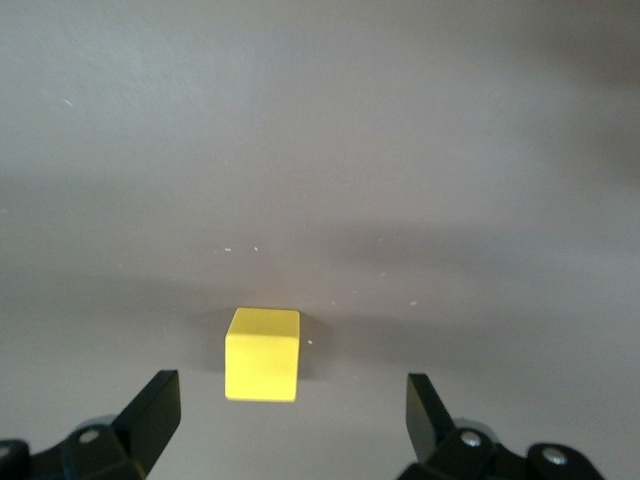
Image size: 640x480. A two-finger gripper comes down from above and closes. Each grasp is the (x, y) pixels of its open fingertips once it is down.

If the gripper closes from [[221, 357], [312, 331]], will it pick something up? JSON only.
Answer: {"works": true}

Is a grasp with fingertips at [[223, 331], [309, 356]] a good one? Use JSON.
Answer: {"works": true}

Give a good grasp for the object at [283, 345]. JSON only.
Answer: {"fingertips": [[219, 346], [312, 349]]}

